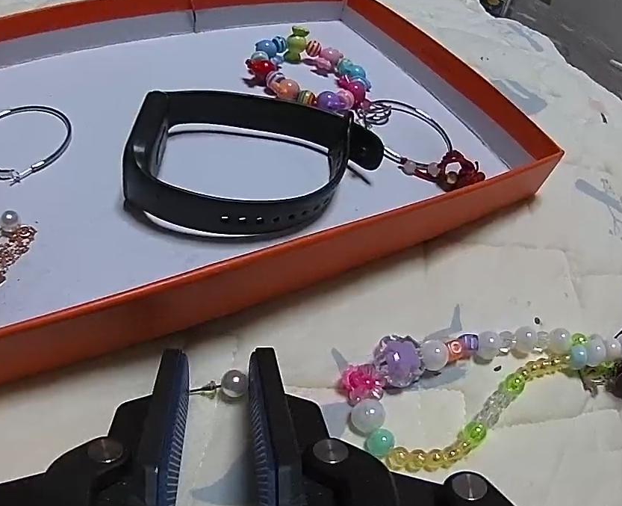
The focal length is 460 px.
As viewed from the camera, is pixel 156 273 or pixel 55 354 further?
pixel 156 273

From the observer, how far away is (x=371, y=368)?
0.448 feet

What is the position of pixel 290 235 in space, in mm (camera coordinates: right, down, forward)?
(-7, -6, 163)

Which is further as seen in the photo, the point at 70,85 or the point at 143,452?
the point at 70,85

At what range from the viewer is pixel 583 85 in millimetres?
329

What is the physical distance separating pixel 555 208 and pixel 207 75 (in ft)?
0.628

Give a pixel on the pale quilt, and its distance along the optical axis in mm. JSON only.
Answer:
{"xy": [480, 260], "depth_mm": 180}

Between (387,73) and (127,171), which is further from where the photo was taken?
(387,73)

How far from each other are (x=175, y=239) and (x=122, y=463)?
0.090 meters

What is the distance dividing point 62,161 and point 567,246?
22.8 cm

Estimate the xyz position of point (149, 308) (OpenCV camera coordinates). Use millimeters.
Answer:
(-39, 14, 108)

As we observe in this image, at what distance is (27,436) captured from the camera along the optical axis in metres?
0.099

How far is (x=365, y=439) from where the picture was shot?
0.123m

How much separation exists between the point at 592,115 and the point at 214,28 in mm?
283

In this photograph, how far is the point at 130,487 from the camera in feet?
0.231

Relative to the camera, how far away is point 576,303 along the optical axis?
17.6 cm

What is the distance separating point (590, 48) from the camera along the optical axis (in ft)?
1.536

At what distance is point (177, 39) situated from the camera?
0.237 metres

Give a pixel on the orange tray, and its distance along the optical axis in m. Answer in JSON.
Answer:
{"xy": [11, 342], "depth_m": 0.089}
